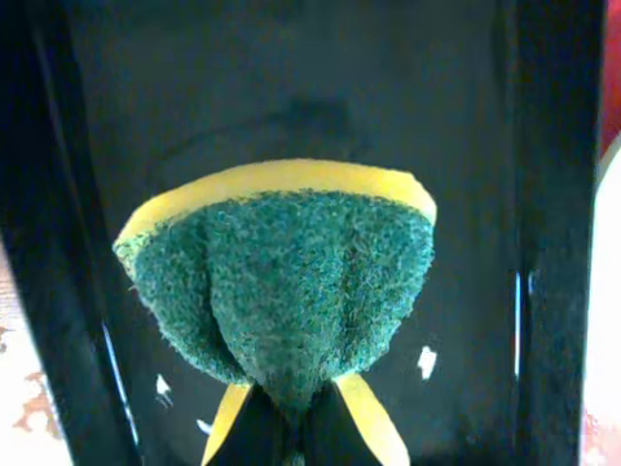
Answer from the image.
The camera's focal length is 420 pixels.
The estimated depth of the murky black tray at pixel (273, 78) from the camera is 0.16 m.
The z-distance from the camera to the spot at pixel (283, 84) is 0.16 m.
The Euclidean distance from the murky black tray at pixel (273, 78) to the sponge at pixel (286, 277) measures 0.11 m.
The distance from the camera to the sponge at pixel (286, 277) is 0.08 m.
